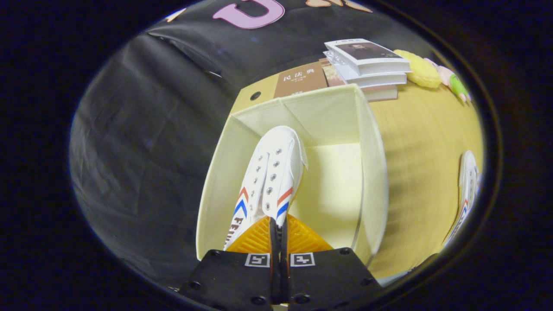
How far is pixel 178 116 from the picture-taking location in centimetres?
56.9

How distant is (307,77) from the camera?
360 mm

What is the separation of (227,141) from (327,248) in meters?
0.20

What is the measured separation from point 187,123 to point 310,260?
81.3 centimetres

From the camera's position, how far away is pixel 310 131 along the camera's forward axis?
0.23 metres

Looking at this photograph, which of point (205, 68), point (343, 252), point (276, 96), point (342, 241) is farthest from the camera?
point (205, 68)

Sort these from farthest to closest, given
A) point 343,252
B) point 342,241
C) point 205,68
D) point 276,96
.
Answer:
1. point 205,68
2. point 276,96
3. point 342,241
4. point 343,252

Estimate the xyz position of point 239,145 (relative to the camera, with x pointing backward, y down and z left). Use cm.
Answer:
(-23.1, -3.0, 6.7)

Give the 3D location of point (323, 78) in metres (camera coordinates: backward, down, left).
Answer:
(-0.324, -0.270, -0.125)

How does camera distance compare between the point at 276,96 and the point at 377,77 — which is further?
the point at 276,96

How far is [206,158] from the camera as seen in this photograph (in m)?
0.74

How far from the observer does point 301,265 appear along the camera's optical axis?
0.182 ft

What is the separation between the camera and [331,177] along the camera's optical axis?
251 millimetres

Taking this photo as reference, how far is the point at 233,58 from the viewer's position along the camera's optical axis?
0.54 m

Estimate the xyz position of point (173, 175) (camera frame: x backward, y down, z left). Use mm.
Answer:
(-573, 85, 537)

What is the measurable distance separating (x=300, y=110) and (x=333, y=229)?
23.6 centimetres

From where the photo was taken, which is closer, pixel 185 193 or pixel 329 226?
pixel 329 226

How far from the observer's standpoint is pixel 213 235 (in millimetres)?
160

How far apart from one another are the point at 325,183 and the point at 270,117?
168 mm

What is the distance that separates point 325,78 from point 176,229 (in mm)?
979

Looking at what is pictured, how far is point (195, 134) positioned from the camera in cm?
66.8

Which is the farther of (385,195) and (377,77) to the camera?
(377,77)

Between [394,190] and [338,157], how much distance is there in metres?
0.14
